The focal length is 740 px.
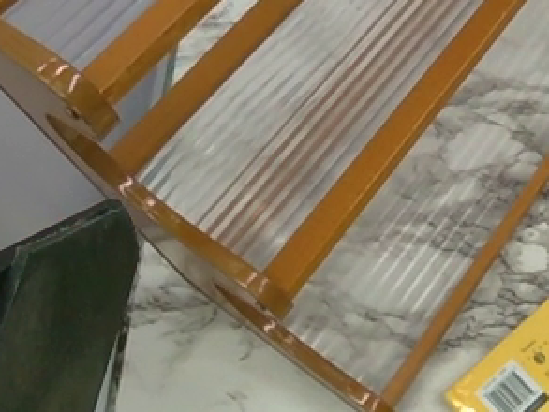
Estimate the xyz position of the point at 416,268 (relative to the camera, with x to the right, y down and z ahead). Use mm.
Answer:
(101, 44, 518)

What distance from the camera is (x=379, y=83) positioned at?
0.60 meters

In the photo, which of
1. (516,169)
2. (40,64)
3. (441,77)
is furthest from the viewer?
(516,169)

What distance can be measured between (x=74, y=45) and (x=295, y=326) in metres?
0.28

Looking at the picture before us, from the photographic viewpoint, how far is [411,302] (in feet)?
1.66

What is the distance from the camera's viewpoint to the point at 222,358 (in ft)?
1.74

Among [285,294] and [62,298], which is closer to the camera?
[62,298]

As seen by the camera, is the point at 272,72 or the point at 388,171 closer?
the point at 388,171

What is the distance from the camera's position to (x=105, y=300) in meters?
0.14

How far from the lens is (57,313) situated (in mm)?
120

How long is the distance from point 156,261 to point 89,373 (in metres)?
0.45

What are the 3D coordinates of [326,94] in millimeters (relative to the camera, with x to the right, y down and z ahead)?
(44, -93, 610)

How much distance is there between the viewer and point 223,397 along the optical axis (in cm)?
51.7

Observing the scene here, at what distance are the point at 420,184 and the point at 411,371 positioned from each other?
0.15 meters

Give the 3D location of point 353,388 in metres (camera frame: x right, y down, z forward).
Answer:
(0.049, 0.109, 0.455)

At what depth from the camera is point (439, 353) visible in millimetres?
487

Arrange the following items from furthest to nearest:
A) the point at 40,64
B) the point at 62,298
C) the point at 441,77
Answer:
the point at 441,77, the point at 40,64, the point at 62,298

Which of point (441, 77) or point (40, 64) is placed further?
point (441, 77)

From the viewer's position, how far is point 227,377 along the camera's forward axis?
0.52m

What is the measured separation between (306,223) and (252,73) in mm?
301

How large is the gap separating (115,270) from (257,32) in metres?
0.34

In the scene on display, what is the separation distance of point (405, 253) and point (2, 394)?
1.441 ft

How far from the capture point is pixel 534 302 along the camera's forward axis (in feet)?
1.58
